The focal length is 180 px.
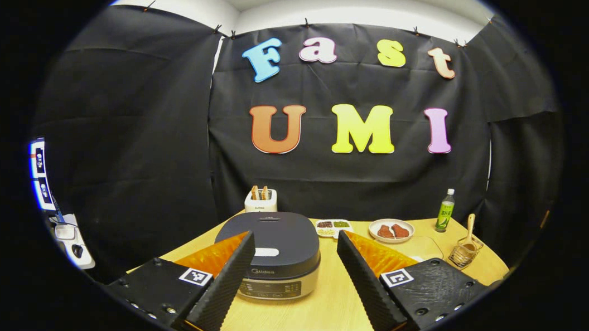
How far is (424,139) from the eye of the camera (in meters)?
0.77

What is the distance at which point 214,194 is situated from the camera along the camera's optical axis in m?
1.02

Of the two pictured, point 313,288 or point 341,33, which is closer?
point 313,288

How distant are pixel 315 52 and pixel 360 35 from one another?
0.33m

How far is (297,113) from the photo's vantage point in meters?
0.93

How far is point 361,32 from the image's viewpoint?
2.465 feet

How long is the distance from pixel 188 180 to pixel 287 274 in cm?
86.5

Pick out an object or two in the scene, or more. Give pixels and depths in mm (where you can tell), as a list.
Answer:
- wooden table (332,311)
- rice cooker (274,256): 273 mm

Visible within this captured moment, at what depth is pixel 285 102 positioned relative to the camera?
928mm

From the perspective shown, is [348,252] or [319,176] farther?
[319,176]

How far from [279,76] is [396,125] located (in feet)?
2.42

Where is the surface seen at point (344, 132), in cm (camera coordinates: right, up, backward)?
(26.6, 19.5, -89.8)

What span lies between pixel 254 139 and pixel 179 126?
0.44 metres

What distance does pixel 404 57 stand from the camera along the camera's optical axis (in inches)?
28.49

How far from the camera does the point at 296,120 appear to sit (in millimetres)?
928

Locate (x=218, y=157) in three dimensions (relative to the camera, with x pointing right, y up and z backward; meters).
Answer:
(-0.455, 0.051, -0.998)

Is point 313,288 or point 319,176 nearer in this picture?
point 313,288

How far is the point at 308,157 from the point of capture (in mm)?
933
